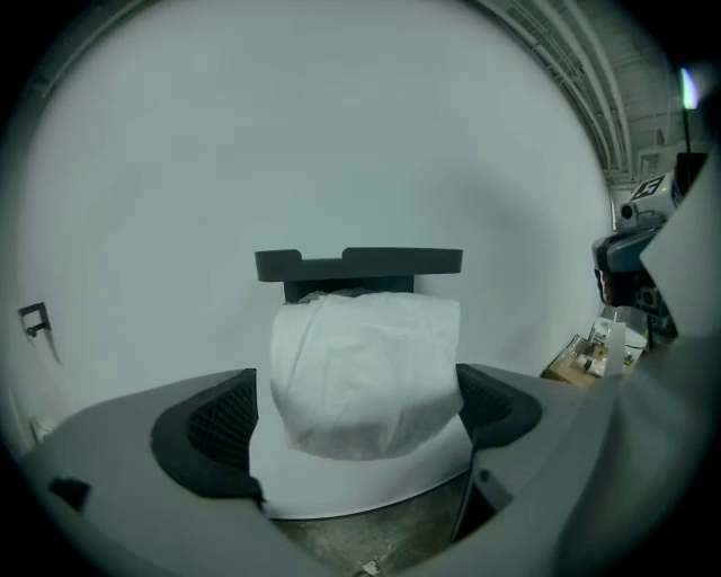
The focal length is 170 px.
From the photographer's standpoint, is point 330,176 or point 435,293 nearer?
point 330,176

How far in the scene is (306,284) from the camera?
18.1 cm

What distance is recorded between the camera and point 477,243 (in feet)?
0.796

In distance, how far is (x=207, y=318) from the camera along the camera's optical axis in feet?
0.553

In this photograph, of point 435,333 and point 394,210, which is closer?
point 435,333

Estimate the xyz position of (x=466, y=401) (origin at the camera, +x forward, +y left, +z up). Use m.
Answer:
(0.078, -0.062, -0.066)

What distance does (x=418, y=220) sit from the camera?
20.9cm

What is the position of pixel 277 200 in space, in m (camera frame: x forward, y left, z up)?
(0.165, 0.091, 0.097)

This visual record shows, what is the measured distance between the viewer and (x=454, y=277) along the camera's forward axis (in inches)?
9.57

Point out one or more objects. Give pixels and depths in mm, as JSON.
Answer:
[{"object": "holder", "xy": [358, 266], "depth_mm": 111}, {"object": "roll", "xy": [366, 372], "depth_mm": 79}]

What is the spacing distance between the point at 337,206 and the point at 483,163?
0.898 ft

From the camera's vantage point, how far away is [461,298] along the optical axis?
0.255m

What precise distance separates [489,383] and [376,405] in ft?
0.183

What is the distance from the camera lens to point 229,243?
16.1cm

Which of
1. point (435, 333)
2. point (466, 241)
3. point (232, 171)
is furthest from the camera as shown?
point (466, 241)

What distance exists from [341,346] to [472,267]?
262 millimetres

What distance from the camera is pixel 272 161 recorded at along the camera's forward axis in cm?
15.3

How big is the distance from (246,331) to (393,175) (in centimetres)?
26.9
